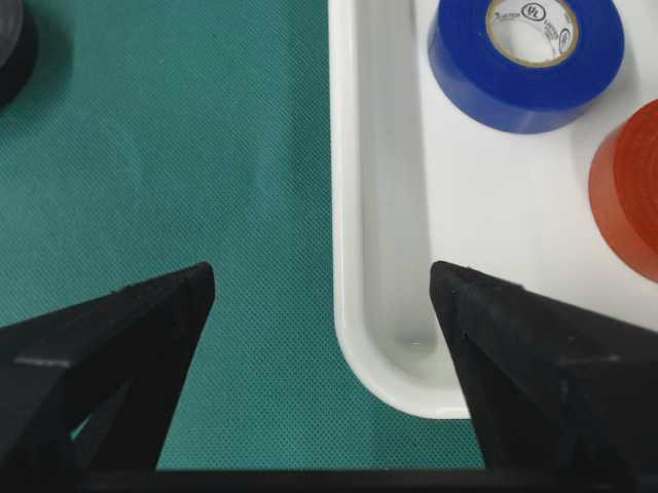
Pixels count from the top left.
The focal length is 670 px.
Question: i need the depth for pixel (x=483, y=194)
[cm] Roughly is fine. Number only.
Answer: 26

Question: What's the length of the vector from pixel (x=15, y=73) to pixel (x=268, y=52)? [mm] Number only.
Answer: 96

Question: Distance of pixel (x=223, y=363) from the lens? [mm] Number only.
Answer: 234

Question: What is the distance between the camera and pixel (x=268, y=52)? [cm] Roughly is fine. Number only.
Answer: 27

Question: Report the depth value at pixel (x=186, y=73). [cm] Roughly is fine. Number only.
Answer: 26

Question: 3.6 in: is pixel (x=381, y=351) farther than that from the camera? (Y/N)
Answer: Y

